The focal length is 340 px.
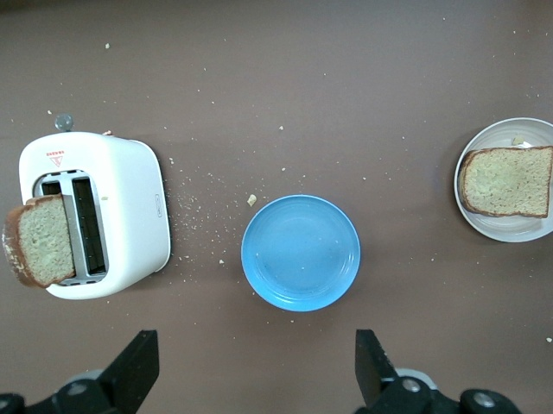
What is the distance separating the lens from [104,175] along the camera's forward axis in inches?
16.62

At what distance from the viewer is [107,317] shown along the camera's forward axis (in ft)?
2.007

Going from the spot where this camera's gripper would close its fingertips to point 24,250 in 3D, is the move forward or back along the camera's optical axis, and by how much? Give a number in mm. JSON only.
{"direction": "forward", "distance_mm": 202}

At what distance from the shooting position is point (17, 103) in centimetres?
58.3

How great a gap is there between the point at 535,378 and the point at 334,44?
662mm

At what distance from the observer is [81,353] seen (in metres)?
0.622

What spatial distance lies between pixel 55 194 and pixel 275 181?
32.0cm

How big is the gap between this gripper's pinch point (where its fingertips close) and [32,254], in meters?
0.343

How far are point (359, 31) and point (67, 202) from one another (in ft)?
1.655

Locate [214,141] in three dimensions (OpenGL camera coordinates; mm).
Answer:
(-110, 119, -570)

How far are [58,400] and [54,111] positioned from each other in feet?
2.059

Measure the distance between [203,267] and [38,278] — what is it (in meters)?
0.256

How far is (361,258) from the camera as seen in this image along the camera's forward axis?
22.58 inches

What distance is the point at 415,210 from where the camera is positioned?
56.1cm

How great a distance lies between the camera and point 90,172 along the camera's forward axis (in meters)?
0.421

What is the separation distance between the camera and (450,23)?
532 mm

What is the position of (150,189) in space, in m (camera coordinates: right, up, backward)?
(-0.201, 0.034, -0.522)

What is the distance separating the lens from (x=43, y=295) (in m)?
0.615

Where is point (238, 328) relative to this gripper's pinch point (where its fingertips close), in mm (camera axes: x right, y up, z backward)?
(-64, -149, -434)

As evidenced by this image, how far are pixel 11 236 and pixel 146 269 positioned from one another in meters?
0.178

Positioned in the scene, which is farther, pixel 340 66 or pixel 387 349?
pixel 387 349

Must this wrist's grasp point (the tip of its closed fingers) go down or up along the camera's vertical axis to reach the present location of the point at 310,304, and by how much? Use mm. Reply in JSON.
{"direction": "down", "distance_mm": 96}

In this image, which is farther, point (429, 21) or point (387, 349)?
point (387, 349)

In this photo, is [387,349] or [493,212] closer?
[493,212]

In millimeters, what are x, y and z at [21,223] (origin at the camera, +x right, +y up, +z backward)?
(-285, -15, -366)
